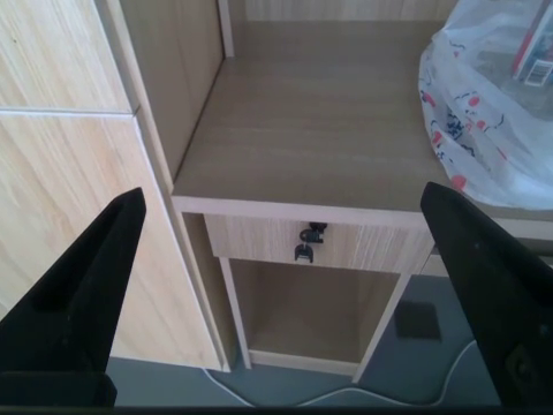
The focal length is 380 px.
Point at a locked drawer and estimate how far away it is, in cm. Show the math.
Location: (357, 247)
Opposite edges: (209, 235), (429, 252)
Size in the image = √((429 - 209)² + (252 - 235)²) = 221 px
Actual size ≈ 28.1 cm
Depth = focal length × actual size / size in the image = 380 × 28.1 / 221 = 48.3 cm
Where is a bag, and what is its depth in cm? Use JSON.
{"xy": [524, 137], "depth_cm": 33.0}
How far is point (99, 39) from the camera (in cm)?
30.2
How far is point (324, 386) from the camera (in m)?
0.91
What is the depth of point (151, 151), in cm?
40.0
